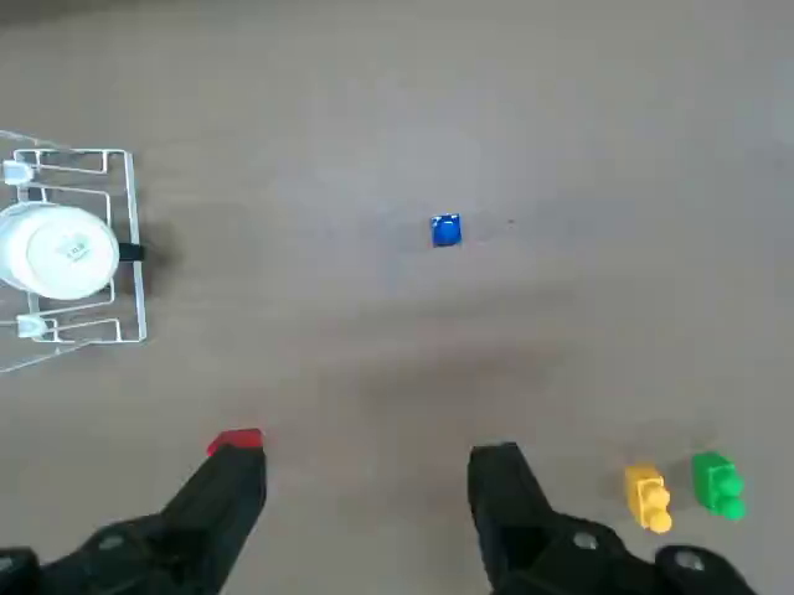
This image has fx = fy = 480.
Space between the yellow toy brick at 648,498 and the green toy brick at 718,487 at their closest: 4.9 centimeters
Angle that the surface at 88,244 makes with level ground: 37 degrees
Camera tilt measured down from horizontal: 83 degrees
